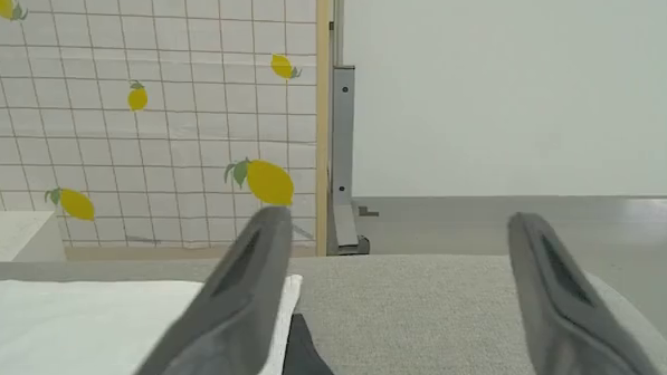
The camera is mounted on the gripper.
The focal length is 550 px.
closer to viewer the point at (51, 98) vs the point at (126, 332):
point at (126, 332)
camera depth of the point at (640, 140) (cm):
115
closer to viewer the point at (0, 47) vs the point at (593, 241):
point at (0, 47)
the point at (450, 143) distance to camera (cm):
114
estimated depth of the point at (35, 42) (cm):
88
